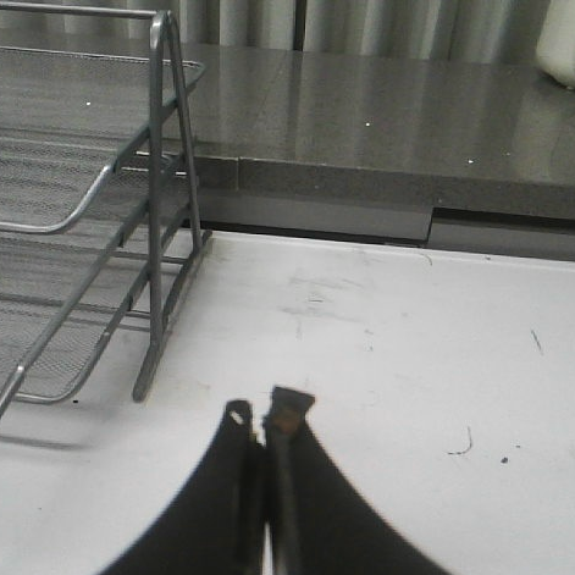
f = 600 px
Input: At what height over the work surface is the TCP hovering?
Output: about 24.5 cm
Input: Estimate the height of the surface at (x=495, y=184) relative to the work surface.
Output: about 9.0 cm
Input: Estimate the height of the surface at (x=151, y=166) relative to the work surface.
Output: about 16.2 cm
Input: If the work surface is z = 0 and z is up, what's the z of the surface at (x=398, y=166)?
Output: about 9.6 cm
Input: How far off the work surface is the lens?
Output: about 33.4 cm
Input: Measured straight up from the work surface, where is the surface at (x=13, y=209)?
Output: about 15.8 cm
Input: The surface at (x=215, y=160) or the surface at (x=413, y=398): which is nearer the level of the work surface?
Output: the surface at (x=413, y=398)
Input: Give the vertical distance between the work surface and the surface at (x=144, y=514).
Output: about 0.0 cm
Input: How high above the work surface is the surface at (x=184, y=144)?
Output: about 14.2 cm
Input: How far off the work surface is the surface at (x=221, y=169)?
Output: about 8.1 cm
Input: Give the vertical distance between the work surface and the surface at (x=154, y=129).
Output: about 18.8 cm
